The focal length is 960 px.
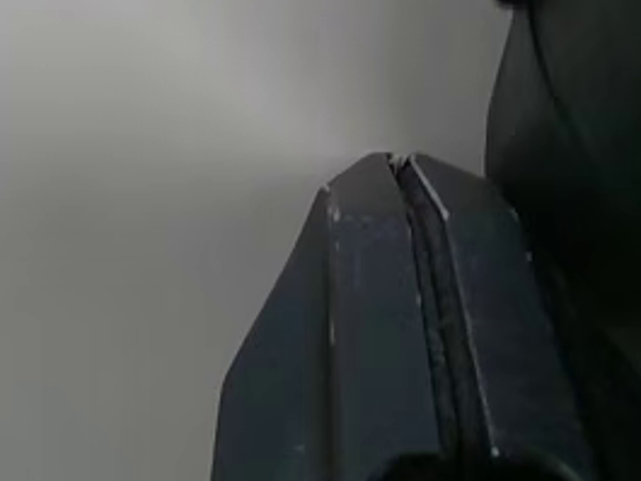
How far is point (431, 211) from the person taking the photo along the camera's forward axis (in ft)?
0.24

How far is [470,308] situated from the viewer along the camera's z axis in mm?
66

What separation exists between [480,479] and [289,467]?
1.2 cm

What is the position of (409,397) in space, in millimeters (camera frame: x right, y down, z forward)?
(6, 10, 61)

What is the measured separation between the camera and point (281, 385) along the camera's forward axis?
0.213 ft

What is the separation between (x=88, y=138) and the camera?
103 mm

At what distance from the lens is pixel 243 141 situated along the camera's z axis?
104 mm

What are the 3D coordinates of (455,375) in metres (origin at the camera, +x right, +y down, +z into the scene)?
(0.009, 0.009, 0.063)

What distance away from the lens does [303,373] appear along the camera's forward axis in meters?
0.07

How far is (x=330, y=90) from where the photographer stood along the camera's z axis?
4.15 inches

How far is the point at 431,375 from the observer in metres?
0.06

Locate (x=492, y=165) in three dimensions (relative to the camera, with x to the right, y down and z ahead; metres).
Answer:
(0.017, -0.007, 0.094)

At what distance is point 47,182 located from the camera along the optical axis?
0.336ft
